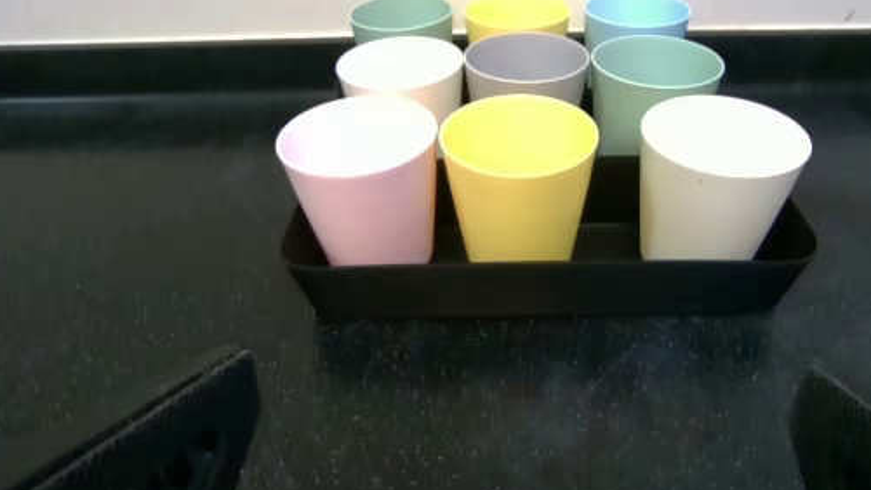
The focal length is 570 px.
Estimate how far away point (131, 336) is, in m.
0.294
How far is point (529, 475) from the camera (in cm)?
23.1
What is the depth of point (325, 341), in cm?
28.9
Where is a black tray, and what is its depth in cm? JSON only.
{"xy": [605, 284], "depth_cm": 27.6}
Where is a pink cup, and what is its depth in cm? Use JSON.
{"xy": [355, 145], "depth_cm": 29.0}
